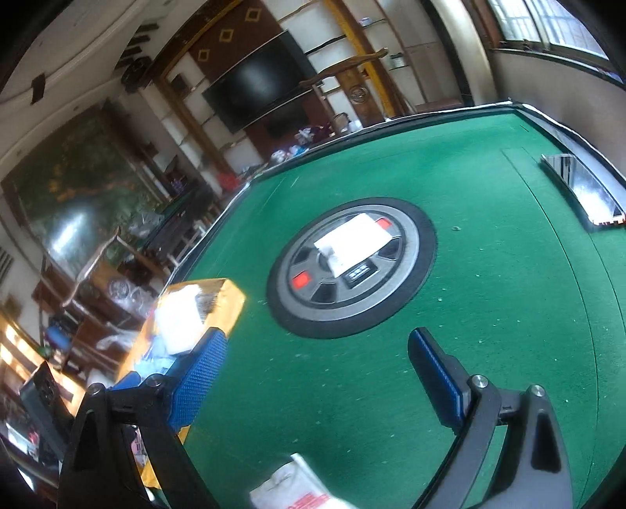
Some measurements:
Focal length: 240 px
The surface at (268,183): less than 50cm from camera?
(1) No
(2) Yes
1
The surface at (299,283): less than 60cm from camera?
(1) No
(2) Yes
2
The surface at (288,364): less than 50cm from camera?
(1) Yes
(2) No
1
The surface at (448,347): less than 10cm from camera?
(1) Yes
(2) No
2
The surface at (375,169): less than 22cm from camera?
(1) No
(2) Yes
1
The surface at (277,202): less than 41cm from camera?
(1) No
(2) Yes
1
